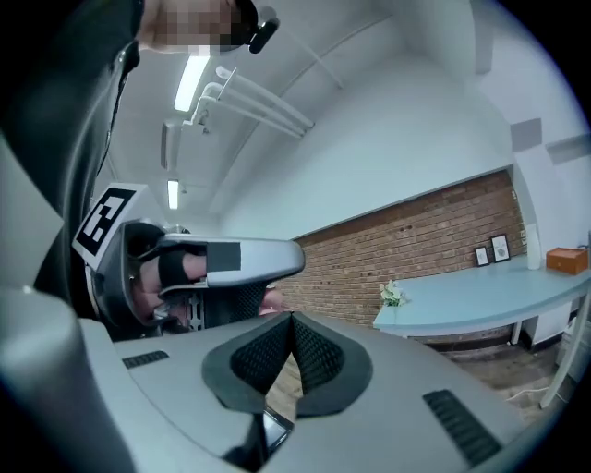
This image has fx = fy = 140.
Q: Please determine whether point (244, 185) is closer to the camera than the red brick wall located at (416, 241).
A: No
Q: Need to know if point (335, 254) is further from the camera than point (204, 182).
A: No
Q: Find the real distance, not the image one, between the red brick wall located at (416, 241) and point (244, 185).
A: 312 cm
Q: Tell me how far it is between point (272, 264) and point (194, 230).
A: 473 cm
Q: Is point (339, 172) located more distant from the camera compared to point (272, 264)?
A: Yes
